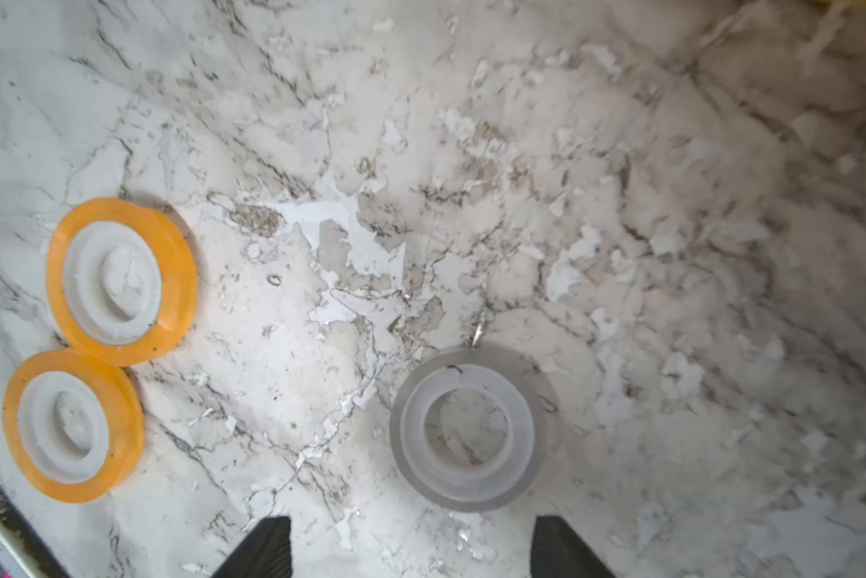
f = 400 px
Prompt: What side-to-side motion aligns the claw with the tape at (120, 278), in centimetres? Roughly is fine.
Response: 10 left

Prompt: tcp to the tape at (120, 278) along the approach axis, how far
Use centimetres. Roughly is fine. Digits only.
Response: 7

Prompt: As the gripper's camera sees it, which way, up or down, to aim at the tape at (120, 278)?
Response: up

